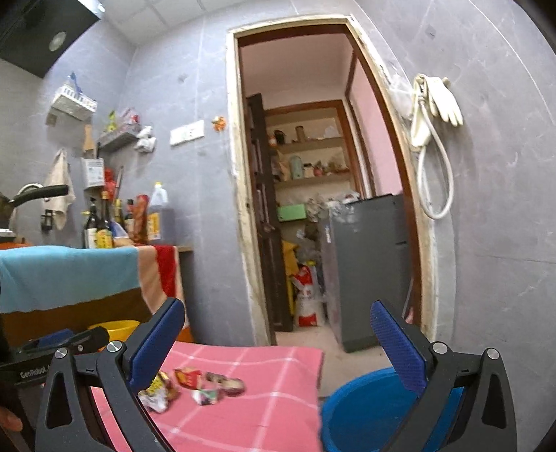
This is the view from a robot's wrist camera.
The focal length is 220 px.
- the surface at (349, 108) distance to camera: 193.1 cm
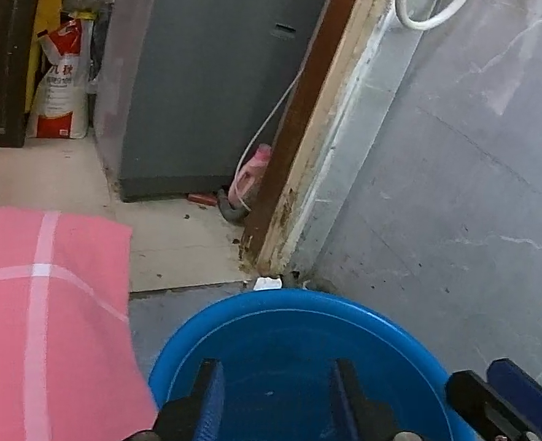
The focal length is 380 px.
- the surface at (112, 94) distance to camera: 106.7 cm
